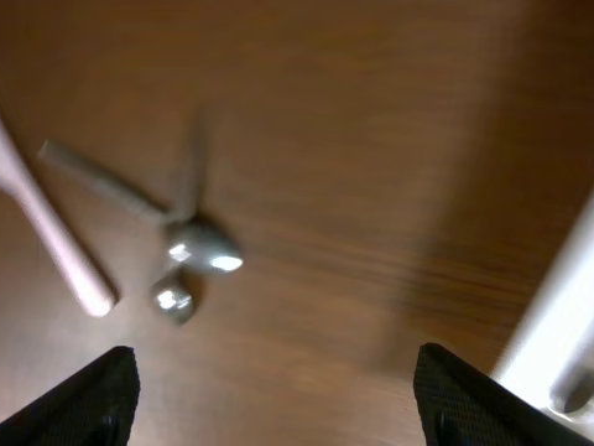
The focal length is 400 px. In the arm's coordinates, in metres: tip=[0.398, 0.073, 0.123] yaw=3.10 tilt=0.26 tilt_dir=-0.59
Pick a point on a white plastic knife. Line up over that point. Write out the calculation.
White plastic knife: at (10, 175)
Where the gripper would land: (330, 212)
Offset right in the image ≈ -0.195 m
Offset up in the image ≈ 0.012 m
Image right, in the arm's axes = (cos(yaw), sin(yaw)) = (cos(3.10), sin(3.10)) = (-0.999, 0.042)
Image up, in the arm's axes = (-sin(yaw), cos(yaw)) = (-0.042, -0.999)
Move = offset right * image right + offset up * image up = -0.195 * (-0.999, 0.042) + 0.012 * (-0.042, -0.999) = (0.194, -0.020) m
Goal = tip + move = (0.398, 0.073) + (0.194, -0.020) = (0.592, 0.053) m
Distance to move = sqrt(0.194^2 + (-0.020)^2) = 0.195 m
Lined up already (within 0.02 m)? 0.195 >= 0.02, so no
